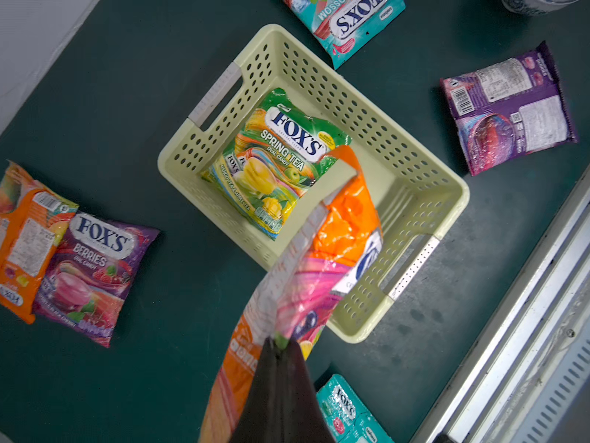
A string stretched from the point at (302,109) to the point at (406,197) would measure 0.189 m.
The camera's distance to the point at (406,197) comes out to 0.357 m.
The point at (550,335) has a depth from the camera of 0.364 m.
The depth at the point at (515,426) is 0.358 m.
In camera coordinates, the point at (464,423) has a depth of 0.357 m.
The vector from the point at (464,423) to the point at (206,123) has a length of 0.520 m.
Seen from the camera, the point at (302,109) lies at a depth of 0.353 m.
